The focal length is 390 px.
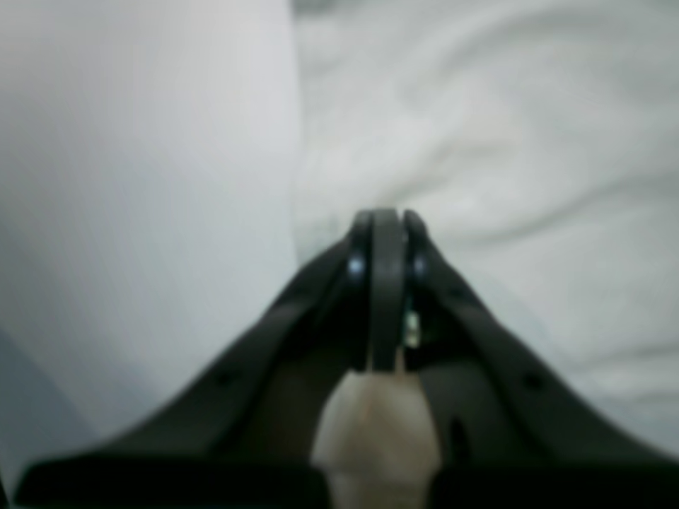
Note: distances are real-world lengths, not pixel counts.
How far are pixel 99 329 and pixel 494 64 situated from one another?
0.705 feet

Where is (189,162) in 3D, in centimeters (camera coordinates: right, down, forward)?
(-6.3, -3.9, 17.2)

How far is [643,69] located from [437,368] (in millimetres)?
117

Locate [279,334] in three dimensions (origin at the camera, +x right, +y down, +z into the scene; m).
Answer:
(-0.011, 0.015, 0.075)

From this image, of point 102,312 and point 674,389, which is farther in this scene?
point 102,312

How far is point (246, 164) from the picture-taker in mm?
163

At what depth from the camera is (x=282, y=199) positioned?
6.30 inches

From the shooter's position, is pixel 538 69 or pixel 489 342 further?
pixel 538 69

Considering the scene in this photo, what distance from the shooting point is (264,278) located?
0.552 ft

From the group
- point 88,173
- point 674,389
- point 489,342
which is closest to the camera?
point 489,342

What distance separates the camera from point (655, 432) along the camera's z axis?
0.13 m

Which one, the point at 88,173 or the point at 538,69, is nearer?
the point at 538,69

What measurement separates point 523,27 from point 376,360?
0.390ft

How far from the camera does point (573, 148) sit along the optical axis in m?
0.12

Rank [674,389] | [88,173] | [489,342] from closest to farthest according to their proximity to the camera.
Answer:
[489,342], [674,389], [88,173]

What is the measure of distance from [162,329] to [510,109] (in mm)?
178

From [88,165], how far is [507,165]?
7.28 inches

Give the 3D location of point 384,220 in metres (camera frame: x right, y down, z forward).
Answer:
(0.013, -0.010, 0.107)

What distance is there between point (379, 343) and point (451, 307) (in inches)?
1.03

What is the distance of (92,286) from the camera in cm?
20.1

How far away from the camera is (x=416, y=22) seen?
0.438 feet

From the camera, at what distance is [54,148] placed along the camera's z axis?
19.6 centimetres

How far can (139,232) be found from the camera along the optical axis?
0.611 feet
